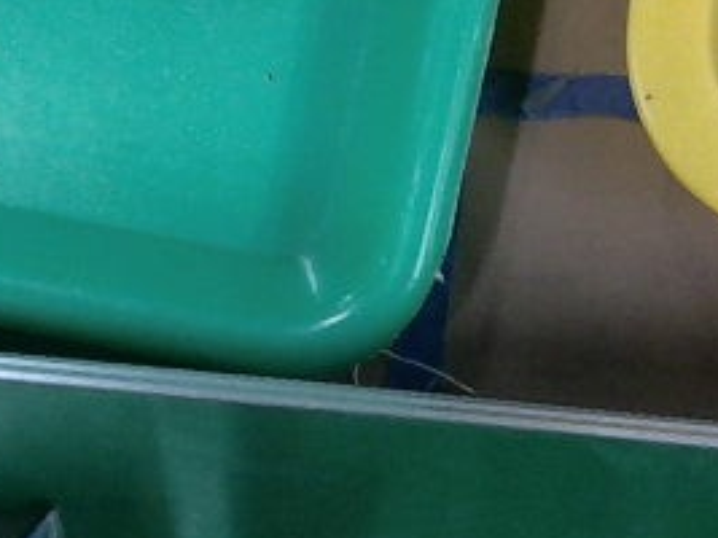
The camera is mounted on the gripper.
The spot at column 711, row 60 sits 22 cm from the camera.
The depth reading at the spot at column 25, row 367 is 19 cm.
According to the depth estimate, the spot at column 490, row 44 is 25 cm from the camera.
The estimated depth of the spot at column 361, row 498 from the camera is 18 cm.
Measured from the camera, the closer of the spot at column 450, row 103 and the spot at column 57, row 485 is the spot at column 57, row 485.
